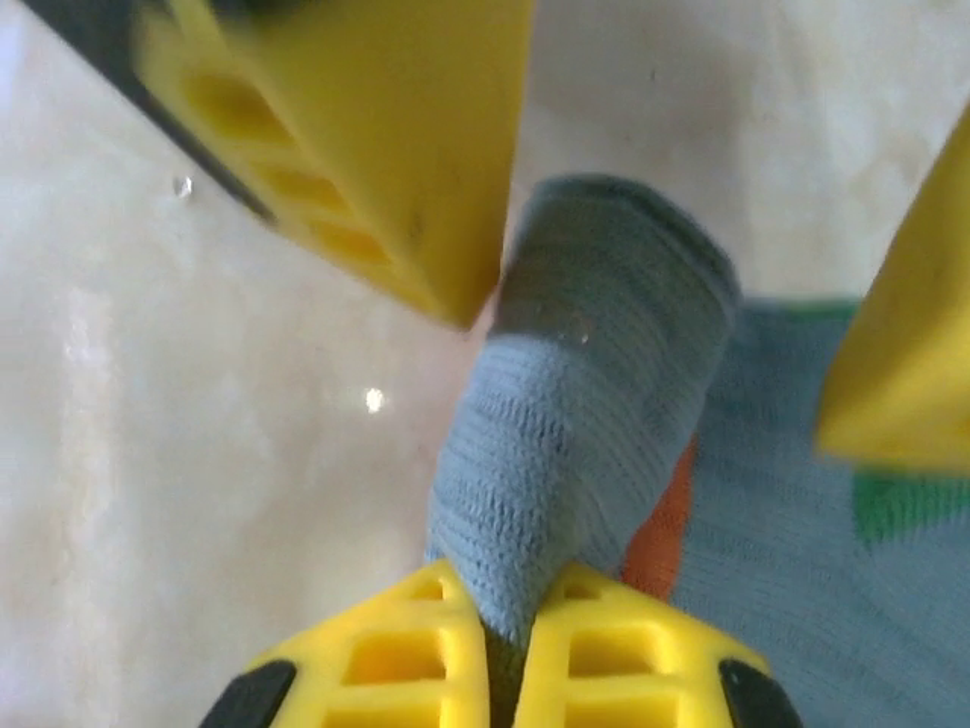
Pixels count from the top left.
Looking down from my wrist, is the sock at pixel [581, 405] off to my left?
no
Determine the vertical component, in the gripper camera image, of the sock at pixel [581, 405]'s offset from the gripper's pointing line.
3.0cm up
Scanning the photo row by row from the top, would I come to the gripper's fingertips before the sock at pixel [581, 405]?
no
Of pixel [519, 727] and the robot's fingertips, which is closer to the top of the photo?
the robot's fingertips
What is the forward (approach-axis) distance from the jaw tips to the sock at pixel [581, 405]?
0.8cm
